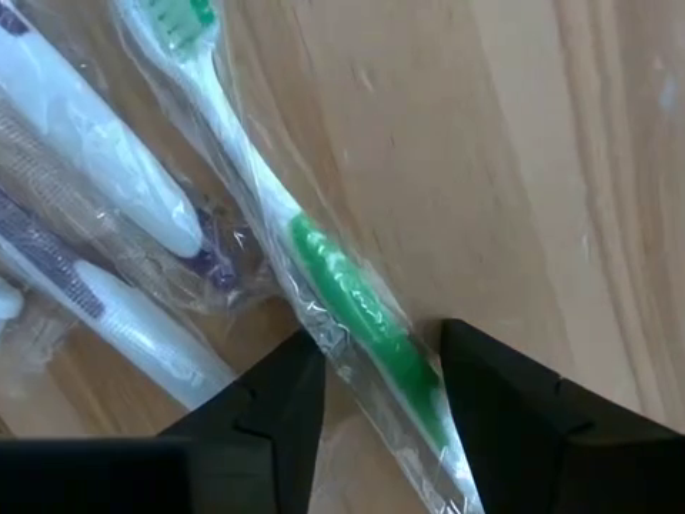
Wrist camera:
Alignment to the green-and-white toothbrush located at (340, 279), two components please: lateral and vertical. (in centimetres) Round it.
1 cm left; 2 cm up
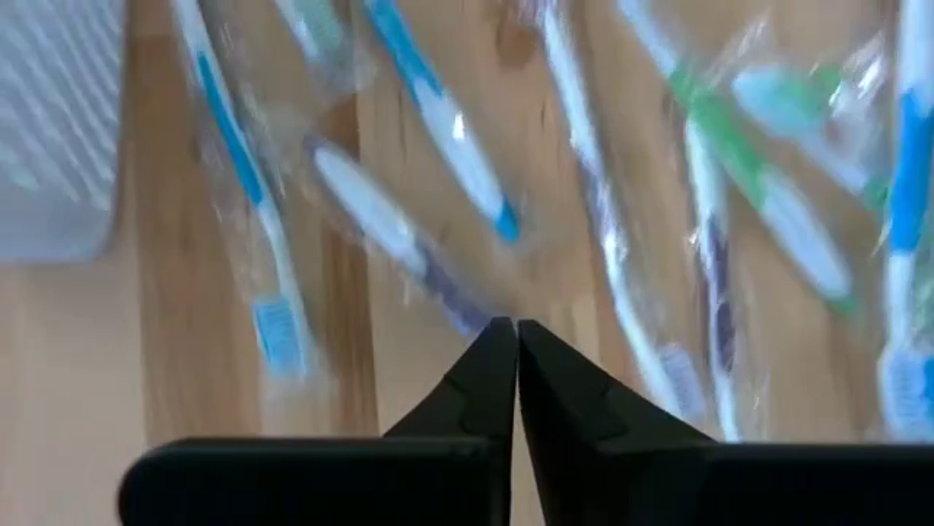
Alignment to the white basket located at (59, 132), two components please: lateral and vertical. (in centimetres) Round it.
14 cm left; 4 cm up
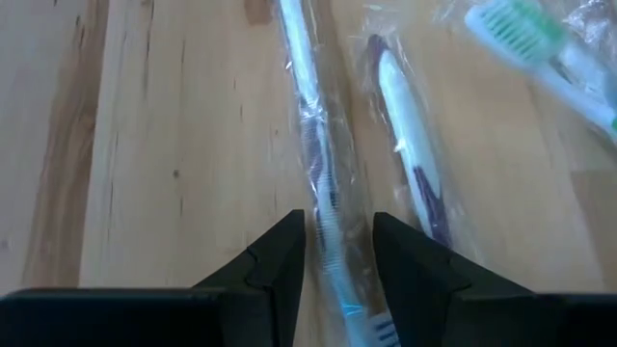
Alignment to the dark handle located at (410, 145), two components please: lateral and vertical. (in centimetres) Round it.
3 cm right; 3 cm up
